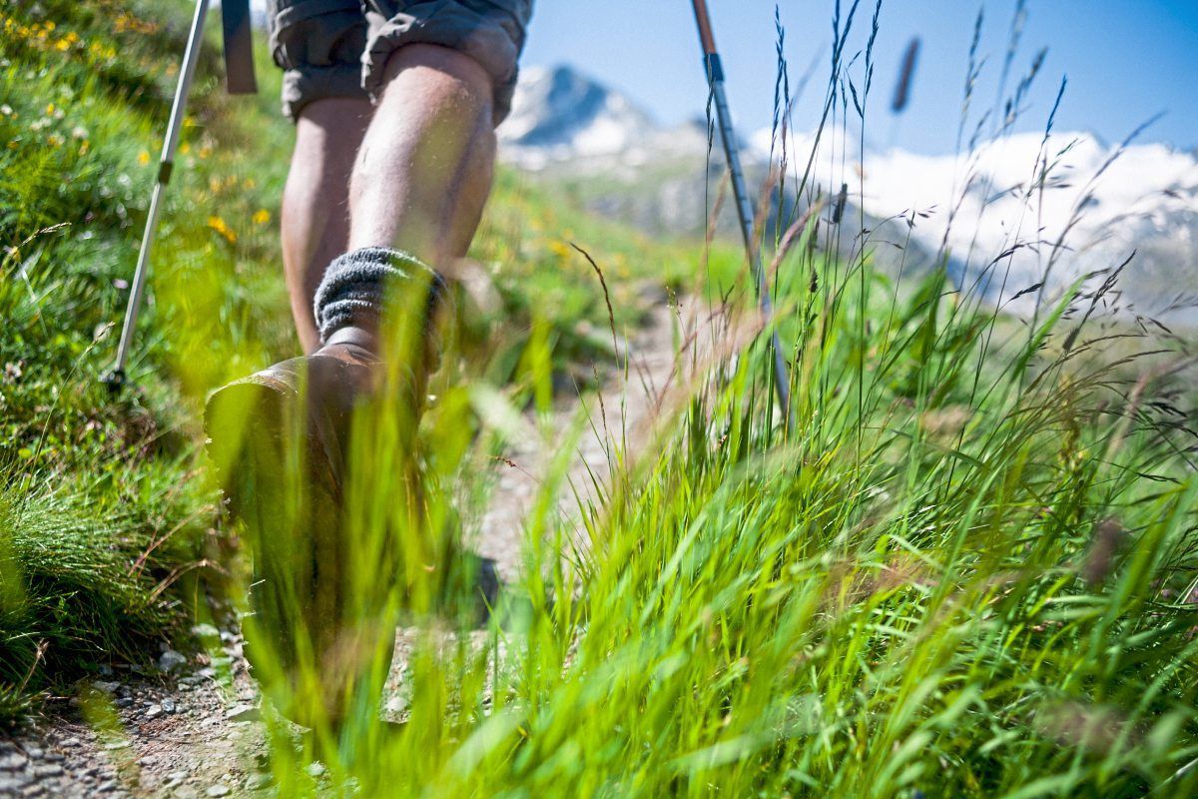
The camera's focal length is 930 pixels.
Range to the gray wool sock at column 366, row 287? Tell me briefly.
Close to 81.0 centimeters.
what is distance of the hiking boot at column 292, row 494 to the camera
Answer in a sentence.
The hiking boot at column 292, row 494 sits about 70.7 centimeters away.
